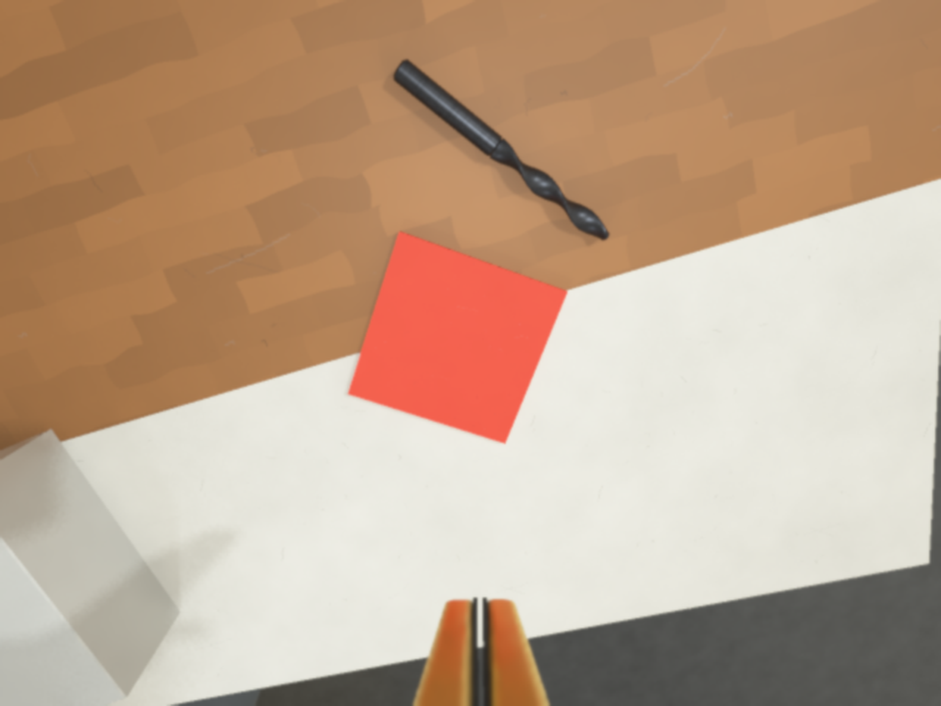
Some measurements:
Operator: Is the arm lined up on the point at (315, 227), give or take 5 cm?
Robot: Nope
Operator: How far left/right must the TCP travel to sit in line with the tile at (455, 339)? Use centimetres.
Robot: Left 1.1 cm
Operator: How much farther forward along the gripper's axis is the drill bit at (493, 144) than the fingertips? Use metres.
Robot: Around 0.163 m
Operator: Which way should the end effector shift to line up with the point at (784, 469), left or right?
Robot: Right
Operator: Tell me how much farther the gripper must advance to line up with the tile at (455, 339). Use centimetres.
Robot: Around 16.9 cm
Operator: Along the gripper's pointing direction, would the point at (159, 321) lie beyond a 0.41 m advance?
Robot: Nope
